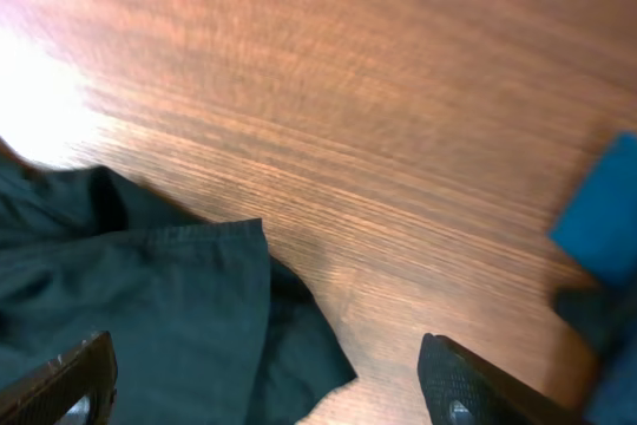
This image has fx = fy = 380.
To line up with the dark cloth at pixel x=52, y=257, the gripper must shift left.
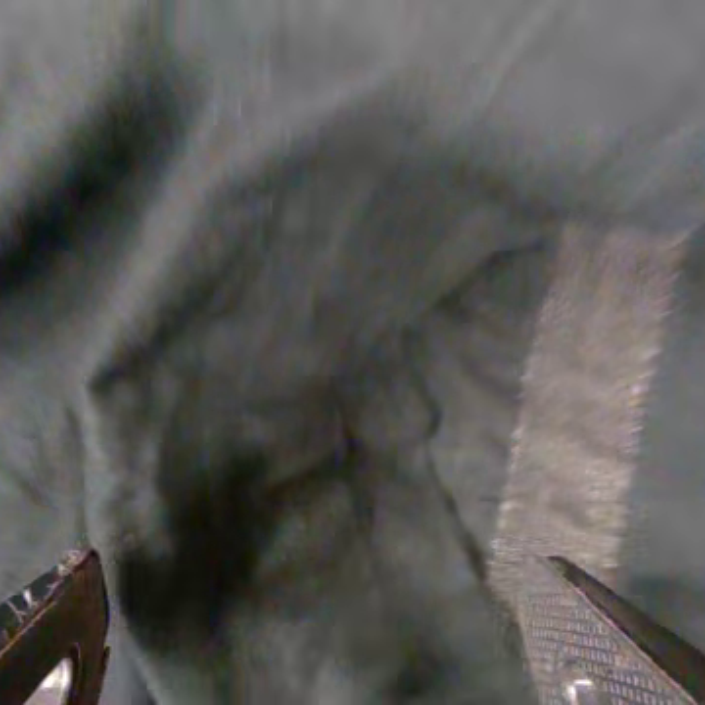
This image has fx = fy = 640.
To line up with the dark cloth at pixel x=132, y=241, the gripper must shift left.
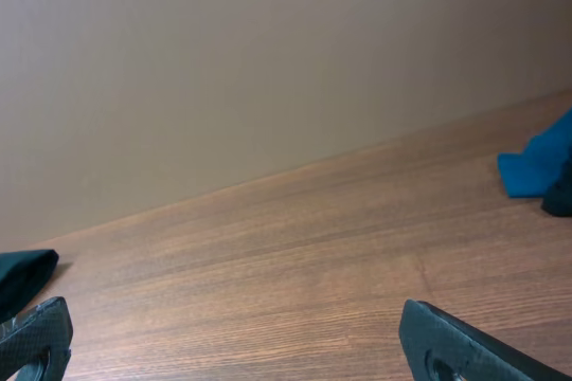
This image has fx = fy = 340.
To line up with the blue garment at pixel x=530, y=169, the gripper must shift right.
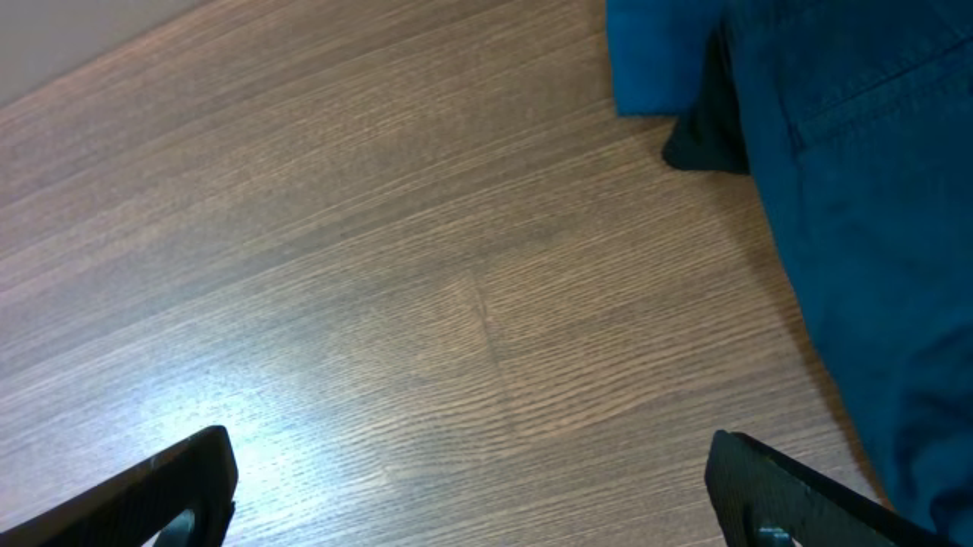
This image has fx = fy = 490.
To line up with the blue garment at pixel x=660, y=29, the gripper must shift right.
